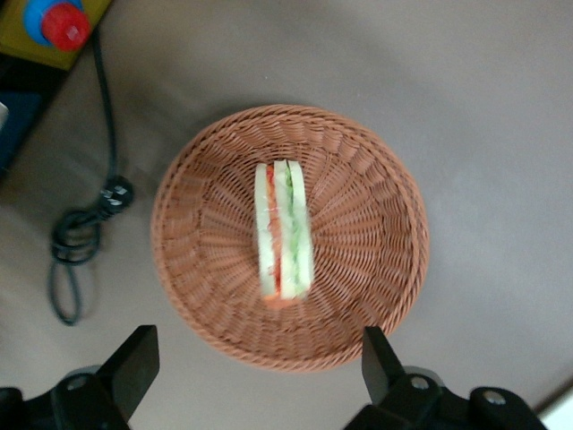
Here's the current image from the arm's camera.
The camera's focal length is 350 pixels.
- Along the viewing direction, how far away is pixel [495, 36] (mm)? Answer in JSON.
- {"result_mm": 348}
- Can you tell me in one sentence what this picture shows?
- A sandwich sits in a round woven basket on a plain grey surface, seen from above with a robot's gripper fingers at the bottom edge.
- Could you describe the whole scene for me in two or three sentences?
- A round brown wicker basket rests on a light grey surface with a white-bread sandwich with orange and green filling inside it. To its left lies a coiled black cable with a plug, and in the upper left corner there is a yellow piece of equipment with a red and blue button. Two black gripper fingers reach in from the bottom of the view.
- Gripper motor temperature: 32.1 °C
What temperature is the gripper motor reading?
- The gripper motor reads 32.1 °C.
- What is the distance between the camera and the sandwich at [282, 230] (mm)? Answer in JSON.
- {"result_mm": 320}
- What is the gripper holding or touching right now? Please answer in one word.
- Nothing
